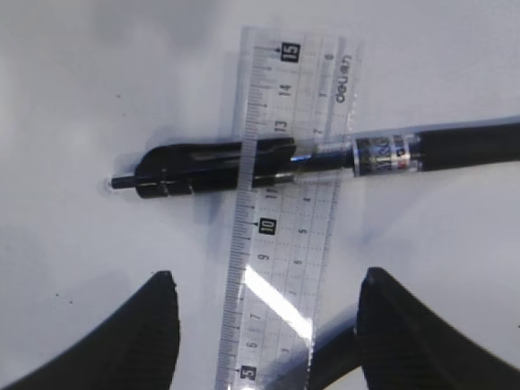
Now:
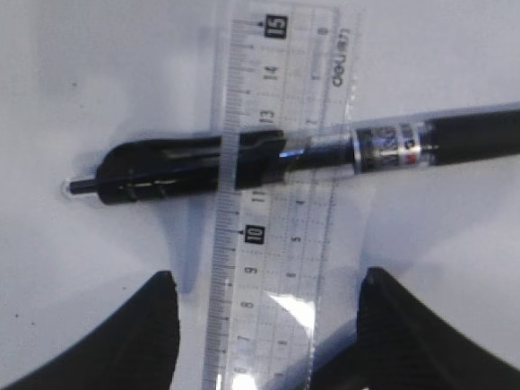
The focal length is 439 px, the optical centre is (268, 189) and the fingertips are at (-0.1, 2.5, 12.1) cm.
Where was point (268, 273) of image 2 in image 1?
[278, 260]
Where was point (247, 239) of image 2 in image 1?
[261, 230]
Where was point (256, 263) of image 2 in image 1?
[268, 250]
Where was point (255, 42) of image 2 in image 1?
[273, 65]
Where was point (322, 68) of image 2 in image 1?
[328, 87]
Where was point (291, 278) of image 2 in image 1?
[298, 265]
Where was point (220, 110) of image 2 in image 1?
[241, 120]
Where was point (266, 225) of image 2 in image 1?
[277, 218]
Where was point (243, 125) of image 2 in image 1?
[260, 132]
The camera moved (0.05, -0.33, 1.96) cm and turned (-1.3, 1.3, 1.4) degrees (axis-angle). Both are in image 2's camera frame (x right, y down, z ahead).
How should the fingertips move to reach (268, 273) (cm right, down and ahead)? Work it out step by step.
In image 1: (278, 260)
Lens distortion: small
Corrected for the turn = (278, 260) rotated by (1.3, -1.3, -1.4) degrees = (270, 250)
Parallax in y = 250 - 273 = -23 px
Pixels from centre = 250 - 189 = 61 px
Depth = (focal length * move down - pixels from centre * move ahead) / parallax = (439 * (-0.33) - 61 * 1.96) / (-23) = (-144.87 - 119.56) / (-23) = -264.43 / (-23) = 11.5 cm
Right of the camera = (x - centre x) * depth / focal length = (268 - 268) * 11.5 / 439 = 0.0 cm
Down from the camera = (y - centre y) * depth / focal length = (273 - 189) * 11.5 / 439 = 2.2 cm
Offset = (right, down, depth) - fingertips = (0.0, 2.2, 11.5) - (-0.1, 2.5, 12.1) = (0.1, -0.3, -0.6) cm
If I closed now, would that point be between the fingertips? yes
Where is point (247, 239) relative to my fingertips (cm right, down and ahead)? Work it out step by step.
In image 1: (261, 230)
Lens distortion: small
Corrected for the turn = (261, 230) rotated by (1.3, -1.3, -1.4) degrees = (252, 220)
Parallax in y = 220 - 239 = -19 px
Pixels from centre = 220 - 189 = 31 px
Depth = (focal length * move down - pixels from centre * move ahead) / parallax = (439 * (-0.33) - 31 * 1.96) / (-19) = (-144.87 - 60.76) / (-19) = -205.63 / (-19) = 10.8 cm
Right of the camera = (x - centre x) * depth / focal length = (247 - 268) * 10.8 / 439 = -0.5 cm
Down from the camera = (y - centre y) * depth / focal length = (239 - 189) * 10.8 / 439 = 1.2 cm
Offset = (right, down, depth) - fingertips = (-0.5, 1.2, 10.8) - (-0.1, 2.5, 12.1) = (-0.4, -1.3, -1.3) cm
If I closed now, would that point be between the fingertips? maybe
